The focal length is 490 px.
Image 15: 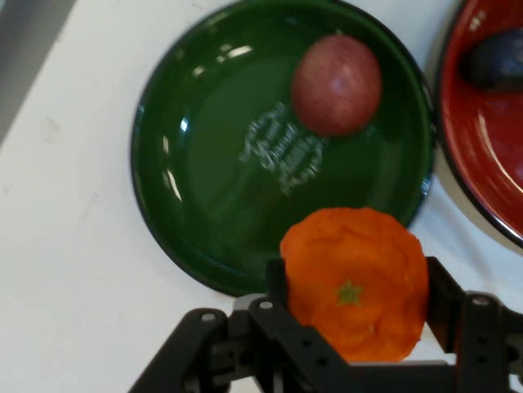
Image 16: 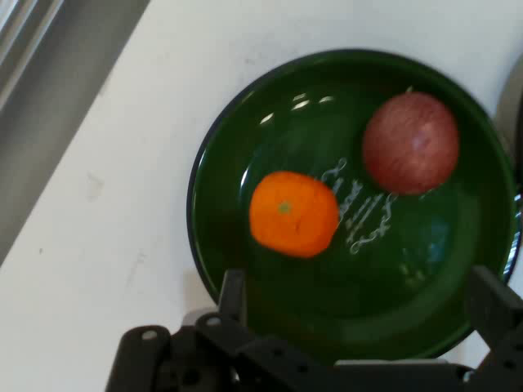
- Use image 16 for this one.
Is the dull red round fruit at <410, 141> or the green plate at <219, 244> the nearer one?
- Of the dull red round fruit at <410, 141> and the green plate at <219, 244>, the shallower in depth is the dull red round fruit.
